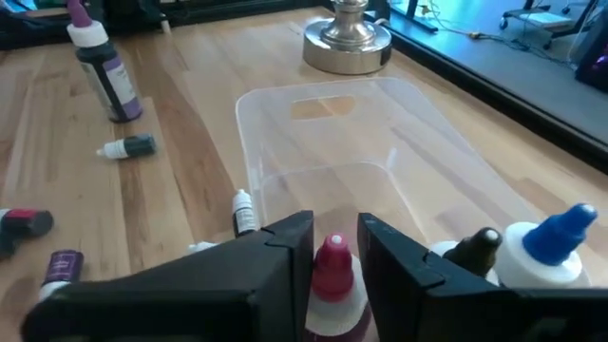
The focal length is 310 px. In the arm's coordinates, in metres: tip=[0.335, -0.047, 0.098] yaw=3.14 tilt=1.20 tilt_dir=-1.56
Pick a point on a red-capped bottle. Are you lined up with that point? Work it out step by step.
Red-capped bottle: at (332, 261)
Spot straight below the gripper: (333, 339)
Gap right in the picture ≈ -0.005 m
Gap up in the picture ≈ -0.020 m (measured parallel to the ground, though from here the point appears above the landing spot)
Picture right, in the arm's axes = (cos(yaw), sin(yaw)) = (cos(3.14), sin(3.14)) = (-1.000, 0.002)
Picture up, in the arm's axes = (-sin(yaw), cos(yaw)) = (-0.002, -1.000)
Move = gap right * picture right + gap up * picture up = -0.005 * (-1.000, 0.002) + (-0.020) * (-0.002, -1.000) = (0.005, 0.020) m
Target = tip + move = (0.335, -0.047) + (0.005, 0.020) = (0.340, -0.027) m
Length of the move = sqrt(0.005^2 + 0.020^2) = 0.021 m
Lined up (within 0.02 m)? 0.021 >= 0.02, so no
